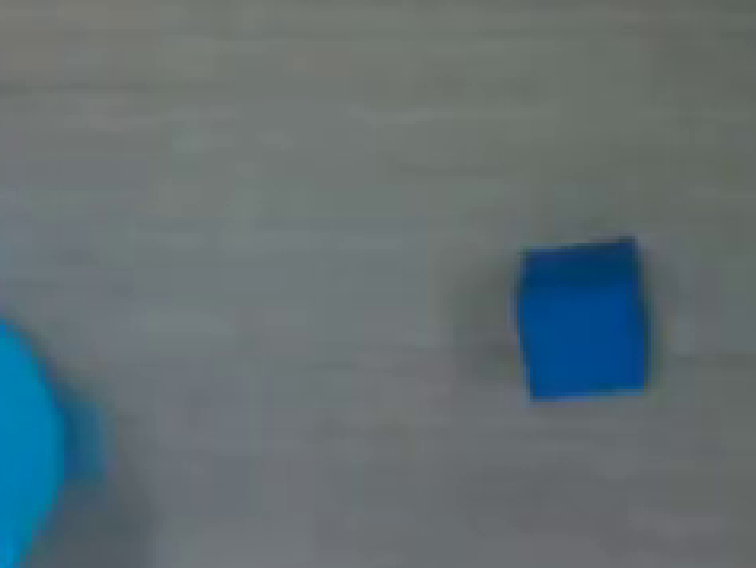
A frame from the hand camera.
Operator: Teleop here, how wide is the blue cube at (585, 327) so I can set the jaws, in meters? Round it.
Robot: 0.03 meters
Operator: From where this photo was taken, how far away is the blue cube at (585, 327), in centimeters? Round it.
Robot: 42 centimeters
